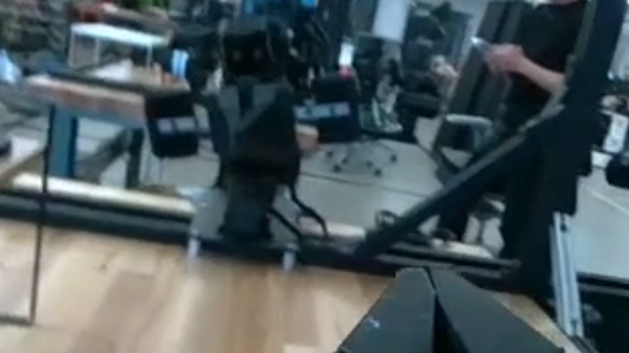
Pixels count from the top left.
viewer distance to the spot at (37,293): 0.603 m
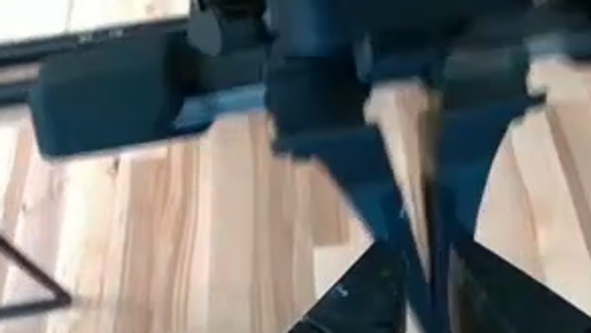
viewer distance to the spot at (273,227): 0.579 m
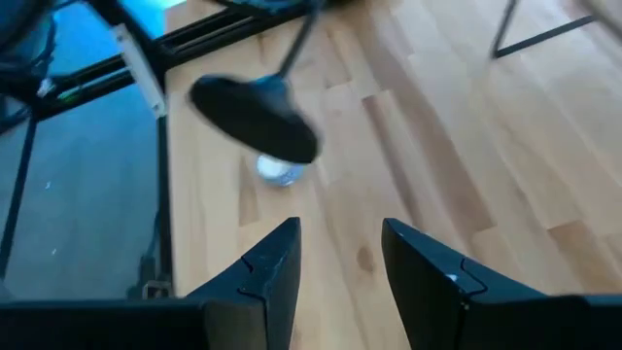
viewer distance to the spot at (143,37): 0.549 m
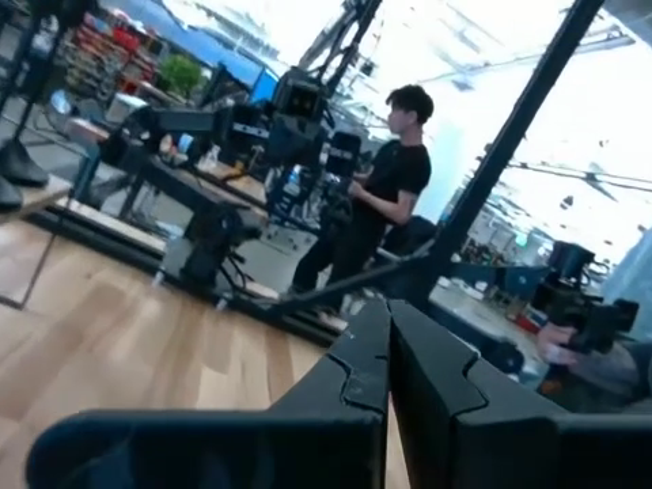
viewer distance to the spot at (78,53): 4.259 m
